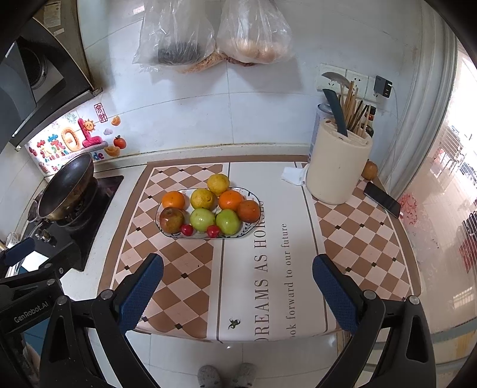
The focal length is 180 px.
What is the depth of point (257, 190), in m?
0.540
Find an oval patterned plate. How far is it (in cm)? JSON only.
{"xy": [252, 195], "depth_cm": 49.3}
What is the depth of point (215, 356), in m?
0.803
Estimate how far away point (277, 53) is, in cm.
30.4
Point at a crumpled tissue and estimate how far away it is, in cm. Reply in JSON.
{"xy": [293, 176], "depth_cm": 55.6}
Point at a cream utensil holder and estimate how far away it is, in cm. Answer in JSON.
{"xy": [338, 167], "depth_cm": 39.6}
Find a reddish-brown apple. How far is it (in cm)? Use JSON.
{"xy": [172, 220], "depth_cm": 41.4}
